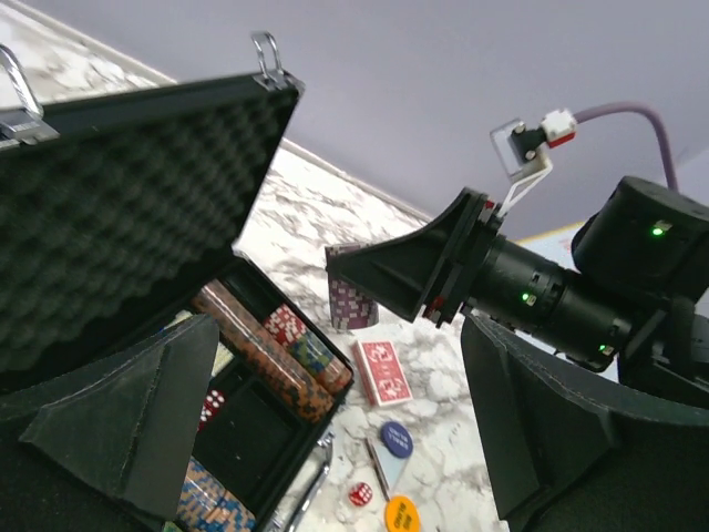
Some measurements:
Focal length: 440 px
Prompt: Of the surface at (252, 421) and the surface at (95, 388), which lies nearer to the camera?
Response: The surface at (95, 388)

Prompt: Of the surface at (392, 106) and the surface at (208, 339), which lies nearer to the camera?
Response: The surface at (208, 339)

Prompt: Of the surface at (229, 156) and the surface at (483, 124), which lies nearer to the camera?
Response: The surface at (229, 156)

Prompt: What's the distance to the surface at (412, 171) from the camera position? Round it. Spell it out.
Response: Eighty-five centimetres

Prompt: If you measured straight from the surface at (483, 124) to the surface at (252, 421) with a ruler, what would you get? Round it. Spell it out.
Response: Sixty-three centimetres

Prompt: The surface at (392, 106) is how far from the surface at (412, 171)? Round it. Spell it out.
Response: Fifteen centimetres

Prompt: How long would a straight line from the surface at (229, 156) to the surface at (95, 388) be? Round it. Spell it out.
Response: Thirty-three centimetres

